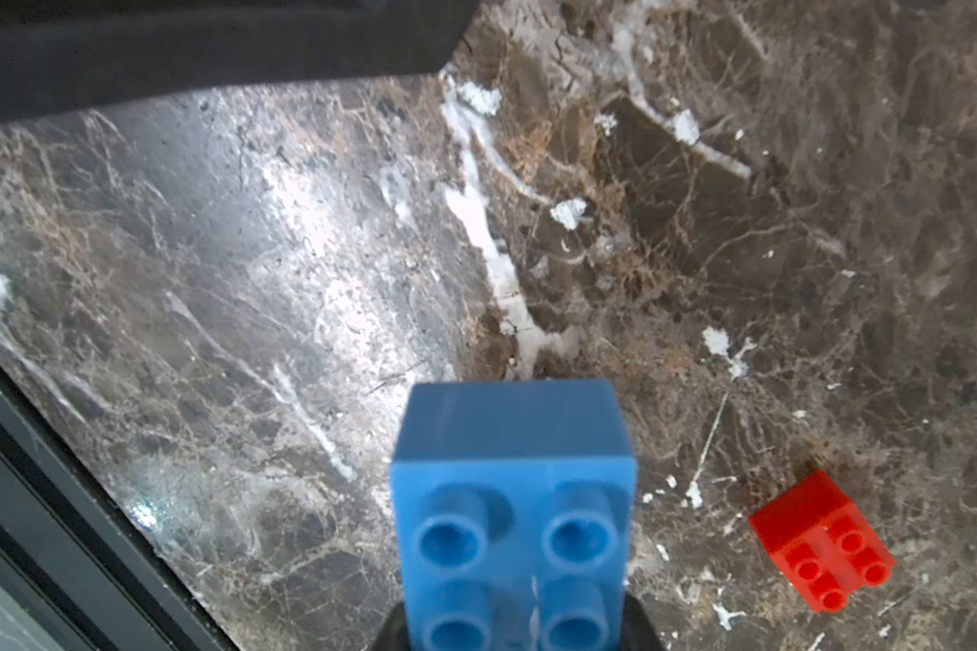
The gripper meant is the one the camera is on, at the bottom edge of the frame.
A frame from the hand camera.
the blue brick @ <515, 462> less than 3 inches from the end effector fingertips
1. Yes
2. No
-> 1
